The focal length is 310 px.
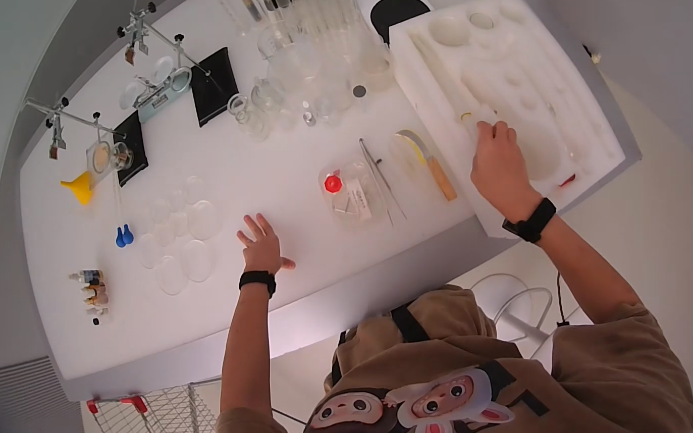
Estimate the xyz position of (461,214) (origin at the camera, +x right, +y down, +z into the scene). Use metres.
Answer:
(0.234, -0.003, 0.600)

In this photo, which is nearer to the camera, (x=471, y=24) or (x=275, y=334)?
(x=471, y=24)

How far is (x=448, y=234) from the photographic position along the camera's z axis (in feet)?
1.98

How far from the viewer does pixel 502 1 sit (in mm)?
479

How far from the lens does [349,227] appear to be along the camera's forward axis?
625 millimetres

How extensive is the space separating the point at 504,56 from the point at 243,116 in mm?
518

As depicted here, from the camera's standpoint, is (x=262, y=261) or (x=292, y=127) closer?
(x=262, y=261)

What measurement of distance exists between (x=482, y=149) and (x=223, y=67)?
691mm

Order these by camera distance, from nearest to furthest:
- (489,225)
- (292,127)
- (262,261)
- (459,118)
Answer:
1. (459,118)
2. (262,261)
3. (489,225)
4. (292,127)

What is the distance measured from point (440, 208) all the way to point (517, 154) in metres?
0.24

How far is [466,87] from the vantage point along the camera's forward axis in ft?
1.56

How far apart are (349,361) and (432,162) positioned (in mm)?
425

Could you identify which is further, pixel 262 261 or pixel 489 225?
pixel 489 225

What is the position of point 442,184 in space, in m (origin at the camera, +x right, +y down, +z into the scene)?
(0.193, -0.065, 0.604)

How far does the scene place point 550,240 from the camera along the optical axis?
0.32m

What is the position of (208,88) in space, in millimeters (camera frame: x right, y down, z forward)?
(-397, -342, 751)

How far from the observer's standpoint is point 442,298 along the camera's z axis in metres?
0.52

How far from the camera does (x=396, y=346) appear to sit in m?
0.41

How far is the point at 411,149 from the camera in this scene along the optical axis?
62.5cm

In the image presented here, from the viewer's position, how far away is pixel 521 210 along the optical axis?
0.35m

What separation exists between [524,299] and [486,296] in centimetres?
23.2

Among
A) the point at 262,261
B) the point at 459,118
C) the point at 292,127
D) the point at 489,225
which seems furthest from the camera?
the point at 292,127

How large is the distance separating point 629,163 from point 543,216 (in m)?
0.58
